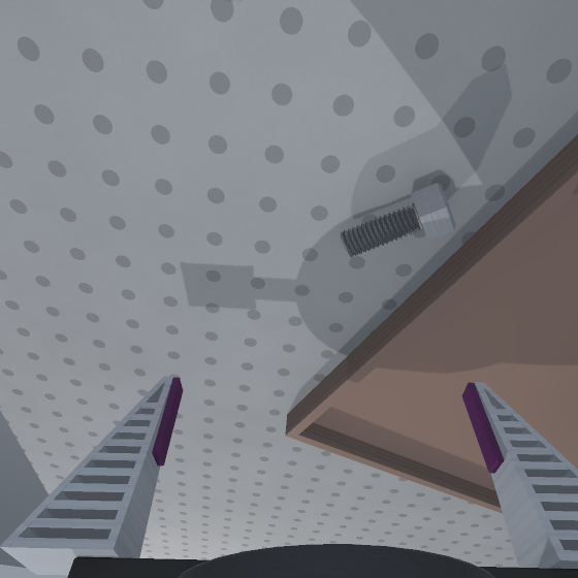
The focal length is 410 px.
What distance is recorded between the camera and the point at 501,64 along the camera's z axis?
0.111 meters

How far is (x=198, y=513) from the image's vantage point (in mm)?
332

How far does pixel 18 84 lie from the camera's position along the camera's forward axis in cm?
12.4

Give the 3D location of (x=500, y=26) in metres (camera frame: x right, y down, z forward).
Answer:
(0.054, -0.067, 0.105)

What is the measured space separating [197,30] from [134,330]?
0.427 feet

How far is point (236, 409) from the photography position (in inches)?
9.02

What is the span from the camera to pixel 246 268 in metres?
0.163

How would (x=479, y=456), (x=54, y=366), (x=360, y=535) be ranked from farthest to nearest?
(x=360, y=535)
(x=479, y=456)
(x=54, y=366)

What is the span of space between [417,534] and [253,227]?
0.301 m

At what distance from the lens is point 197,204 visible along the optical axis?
146 millimetres

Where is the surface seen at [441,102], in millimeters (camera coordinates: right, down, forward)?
(44, -54, 118)

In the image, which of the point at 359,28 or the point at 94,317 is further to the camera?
the point at 94,317

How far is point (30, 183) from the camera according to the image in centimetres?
14.5

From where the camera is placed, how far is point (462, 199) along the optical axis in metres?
0.137

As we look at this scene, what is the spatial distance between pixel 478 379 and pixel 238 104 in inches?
6.23

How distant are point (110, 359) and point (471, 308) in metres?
0.172

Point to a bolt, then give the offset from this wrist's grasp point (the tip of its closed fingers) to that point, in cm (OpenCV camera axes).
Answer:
(386, 229), offset (2.0, -5.2, -0.5)

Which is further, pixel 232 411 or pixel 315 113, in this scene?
pixel 232 411
